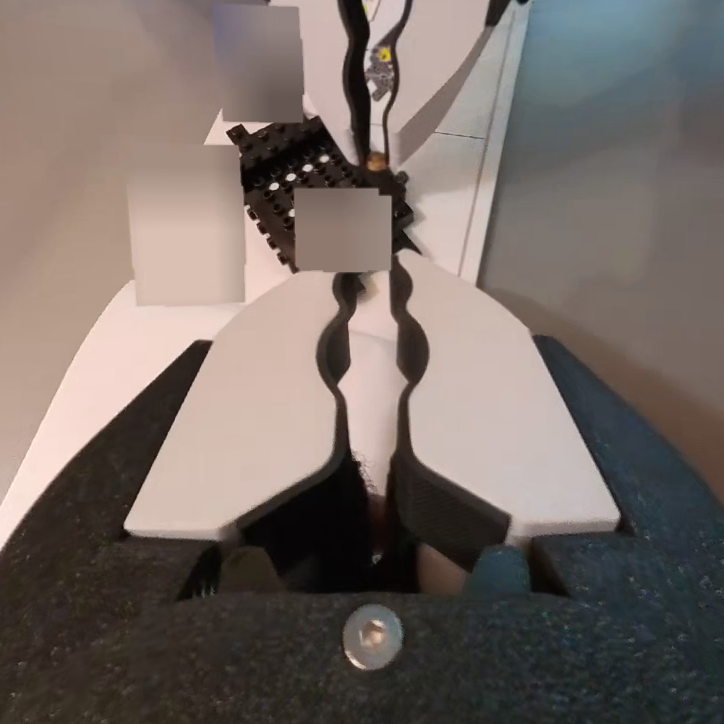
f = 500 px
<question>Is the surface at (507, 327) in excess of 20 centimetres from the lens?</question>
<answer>No</answer>
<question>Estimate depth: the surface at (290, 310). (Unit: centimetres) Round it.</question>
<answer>Approximately 10 centimetres</answer>
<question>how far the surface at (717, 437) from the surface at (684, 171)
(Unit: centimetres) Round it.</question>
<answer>Approximately 10 centimetres</answer>
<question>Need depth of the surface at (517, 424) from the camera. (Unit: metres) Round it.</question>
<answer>Approximately 0.08 metres</answer>
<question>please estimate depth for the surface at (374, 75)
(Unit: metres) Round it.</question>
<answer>Approximately 0.21 metres</answer>
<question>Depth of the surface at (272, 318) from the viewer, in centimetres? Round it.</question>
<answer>Approximately 10 centimetres</answer>
